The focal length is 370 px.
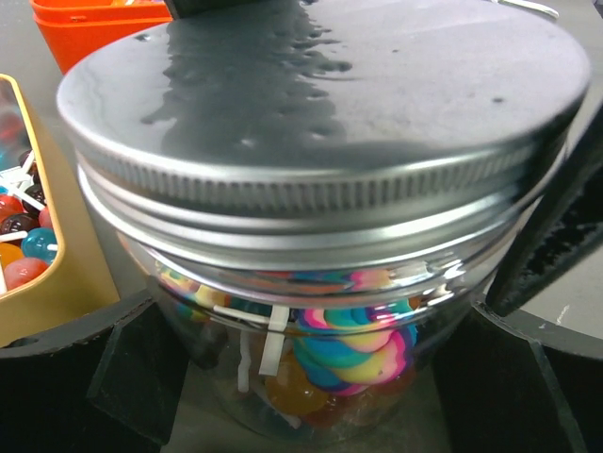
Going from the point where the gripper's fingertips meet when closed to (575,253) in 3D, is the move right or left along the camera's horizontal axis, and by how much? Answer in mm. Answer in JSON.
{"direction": "right", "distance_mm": 34}

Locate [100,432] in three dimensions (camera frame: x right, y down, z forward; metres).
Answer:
(-0.044, 0.044, 0.078)

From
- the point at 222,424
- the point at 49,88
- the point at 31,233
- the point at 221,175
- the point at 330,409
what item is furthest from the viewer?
the point at 49,88

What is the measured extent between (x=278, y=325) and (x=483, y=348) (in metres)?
0.059

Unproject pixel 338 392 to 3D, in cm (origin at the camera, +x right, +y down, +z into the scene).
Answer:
(0.7, 3.7, 8.1)

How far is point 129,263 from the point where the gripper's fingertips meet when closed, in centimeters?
7.9

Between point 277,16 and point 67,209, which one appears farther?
point 67,209

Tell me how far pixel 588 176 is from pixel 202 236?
1.82 inches

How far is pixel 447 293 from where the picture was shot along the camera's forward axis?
2.50 inches

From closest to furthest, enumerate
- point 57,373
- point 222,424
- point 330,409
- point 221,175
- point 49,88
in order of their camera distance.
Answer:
point 221,175, point 57,373, point 330,409, point 222,424, point 49,88

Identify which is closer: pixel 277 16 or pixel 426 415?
pixel 277 16

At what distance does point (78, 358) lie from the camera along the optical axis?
70mm

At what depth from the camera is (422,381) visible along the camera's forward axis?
0.428ft

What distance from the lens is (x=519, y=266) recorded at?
5.4 centimetres

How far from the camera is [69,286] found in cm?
10.5

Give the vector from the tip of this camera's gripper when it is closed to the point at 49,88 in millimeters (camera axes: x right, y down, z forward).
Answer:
(-176, -114, 99)

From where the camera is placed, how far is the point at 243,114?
49mm

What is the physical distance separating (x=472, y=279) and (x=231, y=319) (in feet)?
0.140

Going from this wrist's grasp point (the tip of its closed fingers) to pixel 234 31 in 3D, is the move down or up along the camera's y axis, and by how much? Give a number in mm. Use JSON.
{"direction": "up", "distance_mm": 59}

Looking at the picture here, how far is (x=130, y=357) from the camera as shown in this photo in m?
0.090

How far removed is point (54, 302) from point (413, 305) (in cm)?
9.9

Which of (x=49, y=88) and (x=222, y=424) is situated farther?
(x=49, y=88)

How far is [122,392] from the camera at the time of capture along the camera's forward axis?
0.284 ft

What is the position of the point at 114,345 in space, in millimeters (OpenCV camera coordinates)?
(-44, 27, 83)

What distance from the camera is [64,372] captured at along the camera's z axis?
0.218 feet

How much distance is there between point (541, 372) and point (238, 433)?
0.092m
